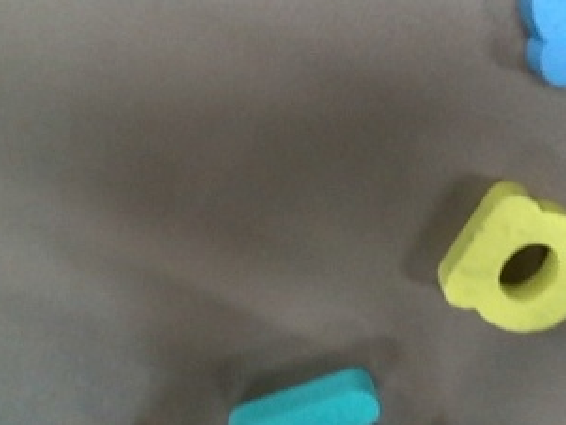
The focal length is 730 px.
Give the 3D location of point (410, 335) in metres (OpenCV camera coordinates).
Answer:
(0.025, 0.024, 0.139)

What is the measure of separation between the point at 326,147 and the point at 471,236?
0.096ft

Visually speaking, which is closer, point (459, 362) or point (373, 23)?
point (373, 23)

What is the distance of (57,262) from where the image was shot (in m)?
0.136

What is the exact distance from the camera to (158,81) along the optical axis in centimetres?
12.2

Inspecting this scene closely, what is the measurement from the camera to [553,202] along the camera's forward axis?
0.419ft

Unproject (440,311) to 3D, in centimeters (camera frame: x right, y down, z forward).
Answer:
(3.0, 1.9, 13.7)

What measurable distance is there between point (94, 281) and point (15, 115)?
0.107ft

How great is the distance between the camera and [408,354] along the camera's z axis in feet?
0.461

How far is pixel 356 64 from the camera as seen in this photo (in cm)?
12.0

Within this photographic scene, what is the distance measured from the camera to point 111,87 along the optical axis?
12.3 centimetres

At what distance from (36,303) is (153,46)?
5.4cm

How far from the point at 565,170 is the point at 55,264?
0.306ft

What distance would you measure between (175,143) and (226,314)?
3.4 cm

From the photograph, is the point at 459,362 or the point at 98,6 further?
the point at 459,362

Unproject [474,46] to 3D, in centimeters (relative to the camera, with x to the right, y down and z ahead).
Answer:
(3.2, -2.7, 11.8)

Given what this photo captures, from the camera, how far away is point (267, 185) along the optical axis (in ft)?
0.421

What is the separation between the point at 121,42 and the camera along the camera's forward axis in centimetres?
12.0

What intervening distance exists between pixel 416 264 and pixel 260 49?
4.8 cm

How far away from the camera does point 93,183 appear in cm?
12.9
